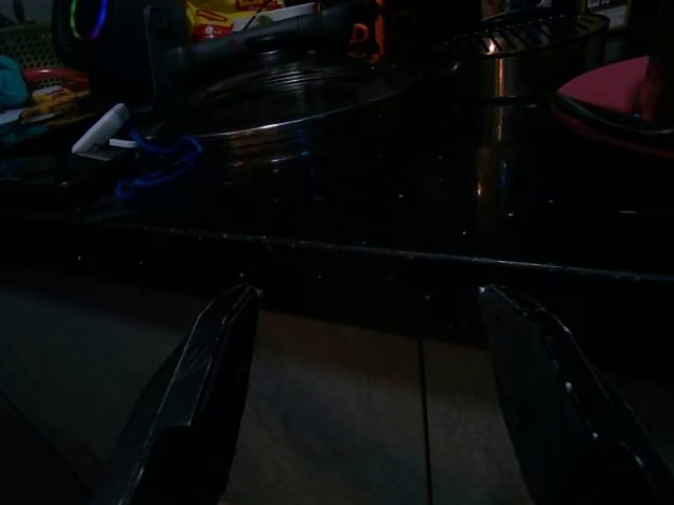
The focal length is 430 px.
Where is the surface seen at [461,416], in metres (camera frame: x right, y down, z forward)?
(0.067, 0.094, 0.238)

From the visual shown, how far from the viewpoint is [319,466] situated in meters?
0.34

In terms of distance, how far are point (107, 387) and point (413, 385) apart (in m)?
0.35

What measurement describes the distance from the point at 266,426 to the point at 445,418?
0.16 meters

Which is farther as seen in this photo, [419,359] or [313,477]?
[313,477]

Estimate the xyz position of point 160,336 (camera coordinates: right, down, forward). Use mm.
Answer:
(-142, 69, 335)

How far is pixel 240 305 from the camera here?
92 millimetres

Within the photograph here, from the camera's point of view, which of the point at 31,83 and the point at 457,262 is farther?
the point at 31,83

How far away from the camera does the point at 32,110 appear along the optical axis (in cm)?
58.6

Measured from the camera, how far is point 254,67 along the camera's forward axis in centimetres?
44.2

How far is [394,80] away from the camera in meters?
0.39

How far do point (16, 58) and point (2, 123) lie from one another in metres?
0.21

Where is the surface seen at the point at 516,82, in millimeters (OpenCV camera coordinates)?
(131, -124, 320)

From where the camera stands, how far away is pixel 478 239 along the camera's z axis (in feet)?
0.55

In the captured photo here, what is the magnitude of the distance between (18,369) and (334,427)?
0.46 meters

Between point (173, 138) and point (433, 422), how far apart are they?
29.3 cm

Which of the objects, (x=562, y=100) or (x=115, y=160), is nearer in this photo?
(x=562, y=100)

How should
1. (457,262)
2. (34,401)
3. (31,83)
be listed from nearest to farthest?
(457,262)
(34,401)
(31,83)

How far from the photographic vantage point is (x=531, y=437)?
3.13 inches

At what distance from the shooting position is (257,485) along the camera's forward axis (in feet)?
1.34

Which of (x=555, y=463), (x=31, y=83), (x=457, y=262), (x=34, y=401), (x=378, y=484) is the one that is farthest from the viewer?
(x=31, y=83)

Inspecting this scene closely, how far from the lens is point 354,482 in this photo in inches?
13.01

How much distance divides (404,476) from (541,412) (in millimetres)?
255
